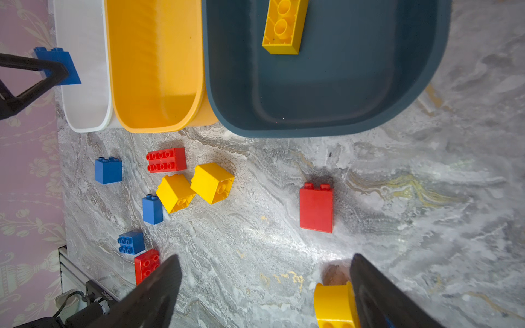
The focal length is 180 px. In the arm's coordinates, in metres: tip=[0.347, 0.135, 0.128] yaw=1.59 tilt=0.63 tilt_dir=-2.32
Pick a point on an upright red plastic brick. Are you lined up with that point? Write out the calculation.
Upright red plastic brick: at (315, 210)
Going straight down, the gripper lands at: (309, 209)
Gap right in the image ≈ 0.006 m
Gap up in the image ≈ 0.000 m
Image right, in the arm's axes = (cos(yaw), sin(yaw)) = (cos(1.59), sin(1.59)) = (-0.019, 1.000)
Image up, in the arm's axes = (-sin(yaw), cos(yaw)) = (-1.000, -0.019)
Move = gap right × image right + gap up × image up = 0.006 × (-0.019, 1.000) + 0.000 × (-1.000, -0.019) = (0.000, 0.006) m
New position = tip + move = (0.347, 0.135) + (0.000, 0.006) = (0.347, 0.141) m
Length of the move = √(0.000² + 0.006²) = 0.006 m
Lined up (within 0.02 m)? 0.006 < 0.02, so yes
